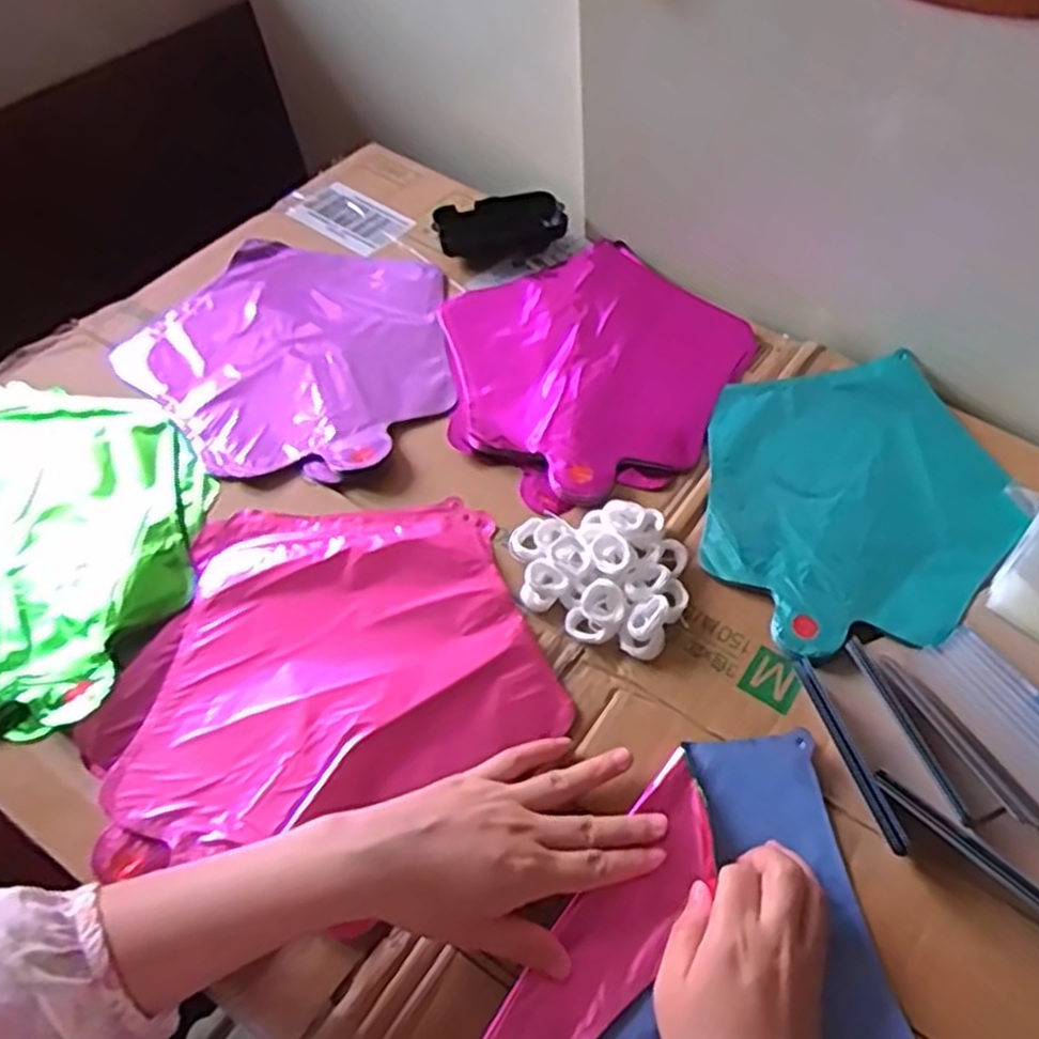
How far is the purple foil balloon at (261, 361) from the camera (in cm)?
61.7
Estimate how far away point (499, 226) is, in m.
0.69
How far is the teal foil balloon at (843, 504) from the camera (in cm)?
56.5
